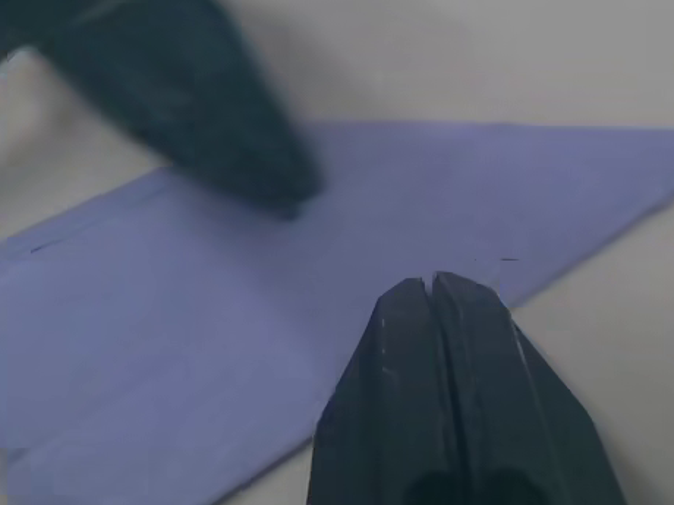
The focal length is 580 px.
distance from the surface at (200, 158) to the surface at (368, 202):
1.3 in
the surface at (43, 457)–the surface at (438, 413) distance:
3.0 in
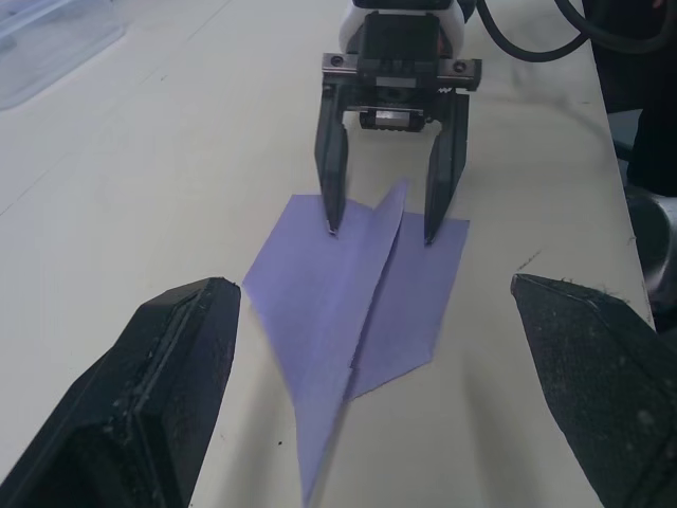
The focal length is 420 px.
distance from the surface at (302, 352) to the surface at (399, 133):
5.8 in
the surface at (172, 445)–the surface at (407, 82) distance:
6.8 in
